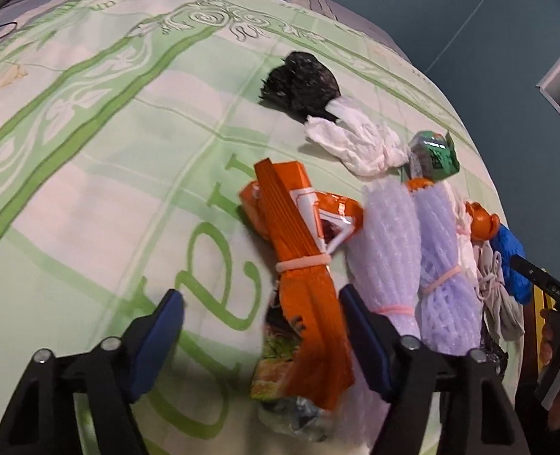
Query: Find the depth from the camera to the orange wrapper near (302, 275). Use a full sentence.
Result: The estimated depth of the orange wrapper near (302, 275) from the camera is 4.6 inches.
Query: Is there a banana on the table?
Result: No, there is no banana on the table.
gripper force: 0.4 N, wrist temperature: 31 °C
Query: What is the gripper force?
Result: 0.4 N
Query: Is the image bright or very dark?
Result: Fairly bright
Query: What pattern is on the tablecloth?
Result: Green swirls and bands
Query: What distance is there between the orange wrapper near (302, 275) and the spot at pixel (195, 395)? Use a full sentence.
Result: The actual distance between the orange wrapper near (302, 275) and the spot at pixel (195, 395) is close to 3.0 inches.
